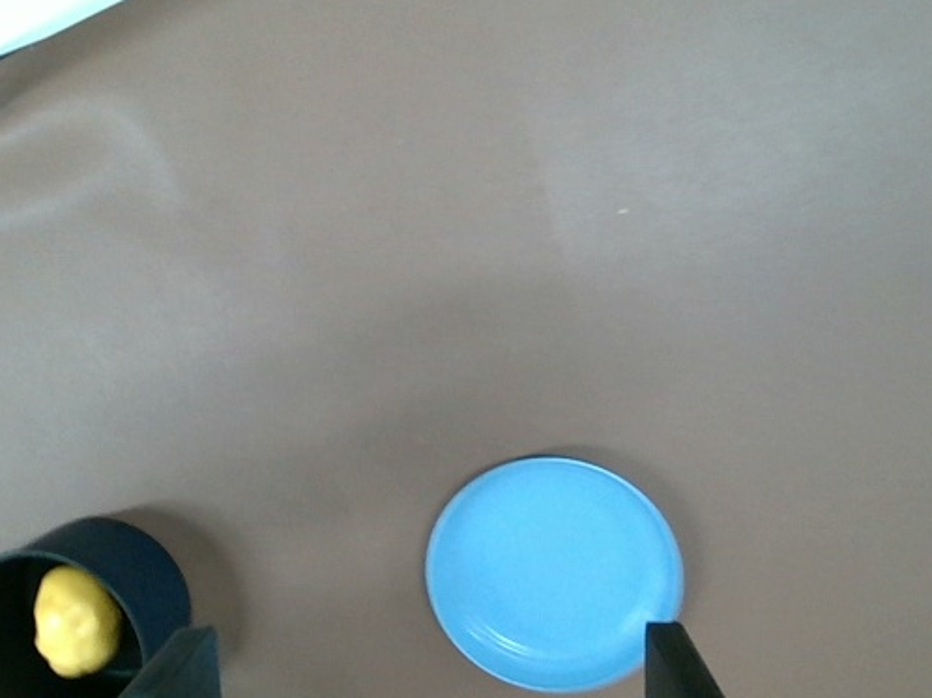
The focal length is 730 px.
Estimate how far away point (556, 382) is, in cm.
56.5
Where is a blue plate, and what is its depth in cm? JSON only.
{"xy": [553, 560], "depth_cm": 58.4}
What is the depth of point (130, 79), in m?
0.561
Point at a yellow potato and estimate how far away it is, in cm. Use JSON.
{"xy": [77, 616], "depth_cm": 58.9}
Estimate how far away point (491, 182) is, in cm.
54.3
